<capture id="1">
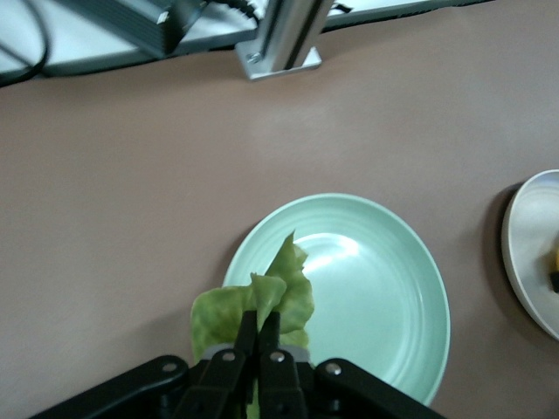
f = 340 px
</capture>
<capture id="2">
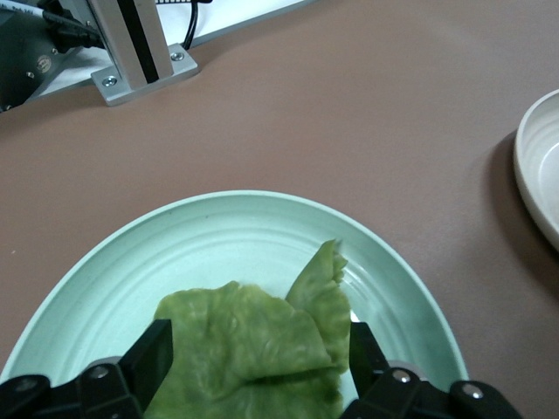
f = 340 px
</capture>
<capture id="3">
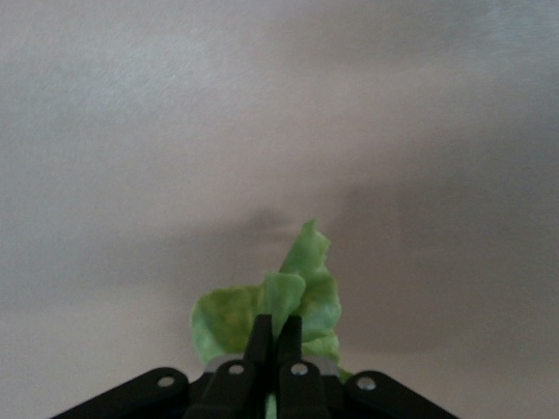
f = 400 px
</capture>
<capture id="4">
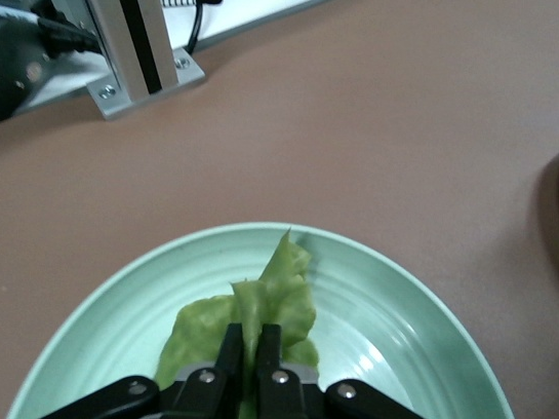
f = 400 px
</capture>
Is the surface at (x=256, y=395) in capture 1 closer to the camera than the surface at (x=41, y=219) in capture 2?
yes
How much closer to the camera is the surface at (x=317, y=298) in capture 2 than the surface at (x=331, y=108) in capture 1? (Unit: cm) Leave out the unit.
17.5
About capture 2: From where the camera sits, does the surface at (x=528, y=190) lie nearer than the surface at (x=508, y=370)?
no
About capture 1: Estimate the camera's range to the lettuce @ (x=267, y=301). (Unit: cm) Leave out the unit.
15.5
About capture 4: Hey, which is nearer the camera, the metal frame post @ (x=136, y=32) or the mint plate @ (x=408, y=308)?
mint plate
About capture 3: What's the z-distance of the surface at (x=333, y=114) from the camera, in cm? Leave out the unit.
21.4
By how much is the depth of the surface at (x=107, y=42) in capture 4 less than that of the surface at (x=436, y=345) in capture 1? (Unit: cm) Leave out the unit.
4.9
